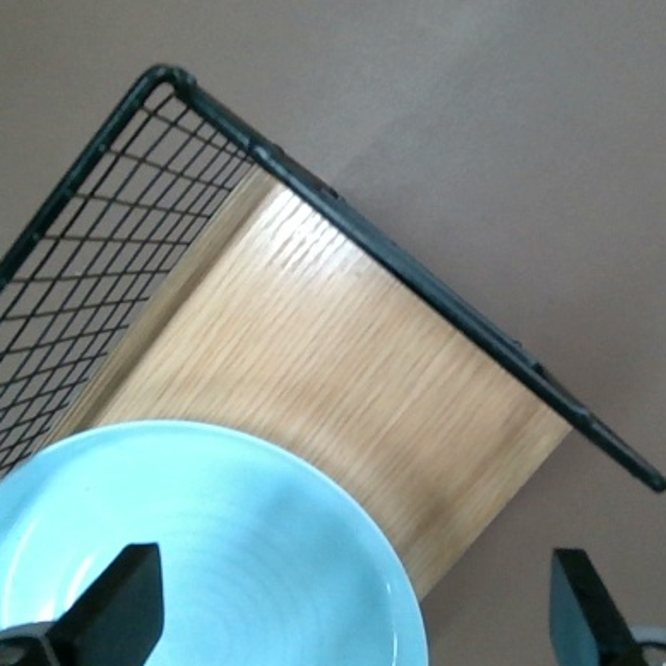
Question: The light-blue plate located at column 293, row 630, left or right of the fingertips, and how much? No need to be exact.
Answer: left: 3 cm

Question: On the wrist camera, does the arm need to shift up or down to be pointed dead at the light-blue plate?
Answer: down

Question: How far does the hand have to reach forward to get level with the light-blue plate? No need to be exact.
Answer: about 8 cm

